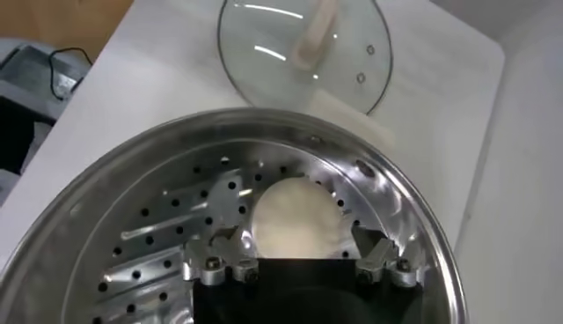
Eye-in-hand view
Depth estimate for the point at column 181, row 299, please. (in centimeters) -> 23.6 centimeters
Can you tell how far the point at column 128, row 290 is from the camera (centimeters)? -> 22.8 centimeters
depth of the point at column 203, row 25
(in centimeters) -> 43.7 centimeters
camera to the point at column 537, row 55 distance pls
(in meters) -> 0.489 meters
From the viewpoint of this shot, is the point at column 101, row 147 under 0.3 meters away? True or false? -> false
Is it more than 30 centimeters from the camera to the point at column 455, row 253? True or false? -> true
